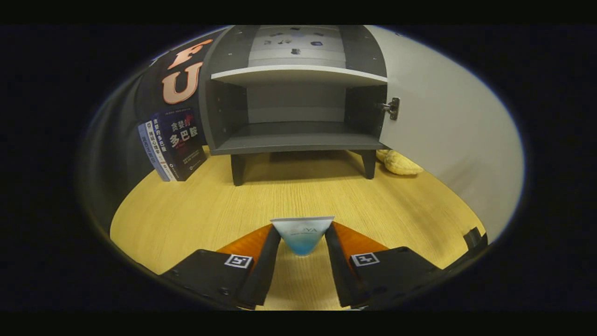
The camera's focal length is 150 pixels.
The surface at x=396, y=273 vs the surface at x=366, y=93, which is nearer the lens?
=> surface at x=396, y=273
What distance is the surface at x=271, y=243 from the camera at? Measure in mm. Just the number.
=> 113
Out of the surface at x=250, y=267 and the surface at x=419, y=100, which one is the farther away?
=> surface at x=419, y=100
